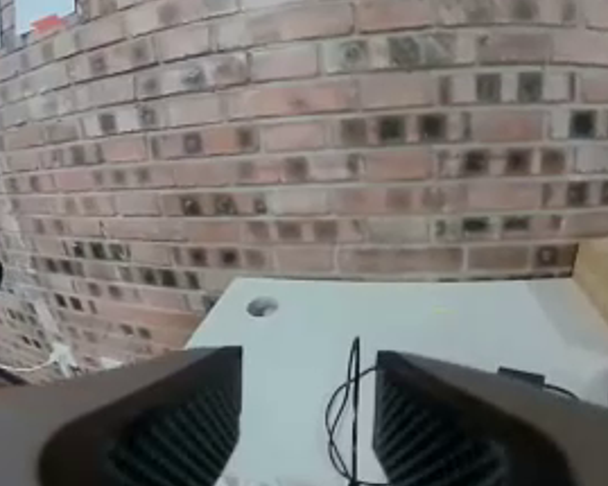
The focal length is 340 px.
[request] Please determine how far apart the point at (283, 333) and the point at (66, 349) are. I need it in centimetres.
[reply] Close to 95.7 cm.
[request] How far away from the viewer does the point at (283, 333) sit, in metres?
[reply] Roughly 0.553 m.
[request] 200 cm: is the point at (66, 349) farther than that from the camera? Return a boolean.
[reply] False
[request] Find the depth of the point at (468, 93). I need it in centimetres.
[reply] Maybe 46.4 cm.
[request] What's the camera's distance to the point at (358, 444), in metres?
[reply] Estimated at 0.364 m.
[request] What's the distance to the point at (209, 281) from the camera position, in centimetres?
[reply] The depth is 74.6 cm.
